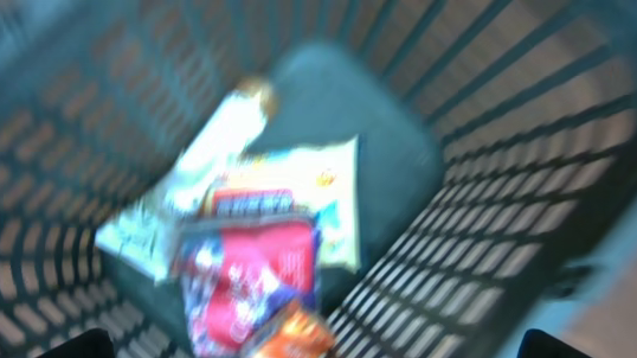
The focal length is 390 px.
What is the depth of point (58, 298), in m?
0.298
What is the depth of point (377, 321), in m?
0.313
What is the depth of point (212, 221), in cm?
36.8
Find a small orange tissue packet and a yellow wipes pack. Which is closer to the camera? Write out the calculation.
Small orange tissue packet: pixel (284, 347), depth ≈ 33.7 cm
Yellow wipes pack: pixel (297, 179), depth ≈ 38.4 cm
Compare the depths: 33.7 < 38.4
Closer to the camera: small orange tissue packet
